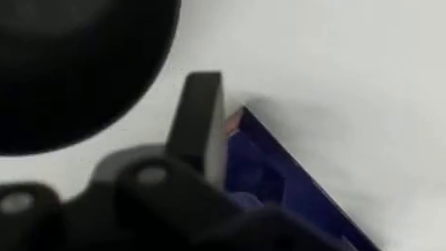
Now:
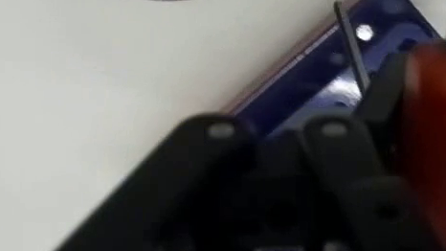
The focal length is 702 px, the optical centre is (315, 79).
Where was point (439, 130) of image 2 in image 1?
moved
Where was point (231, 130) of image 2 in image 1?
on the gripper
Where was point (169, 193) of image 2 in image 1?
on the gripper
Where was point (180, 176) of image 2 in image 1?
on the gripper
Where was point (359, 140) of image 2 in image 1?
on the gripper
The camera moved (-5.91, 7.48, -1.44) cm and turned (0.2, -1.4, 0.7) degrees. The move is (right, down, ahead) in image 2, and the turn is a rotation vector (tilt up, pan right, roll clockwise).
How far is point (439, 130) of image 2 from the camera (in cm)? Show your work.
In image 1: it moved, so can't triangulate
Depth by eye: about 13.8 cm
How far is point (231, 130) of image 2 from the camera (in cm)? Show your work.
In image 1: it moves with the camera, so can't triangulate
Depth by eye: about 12.4 cm
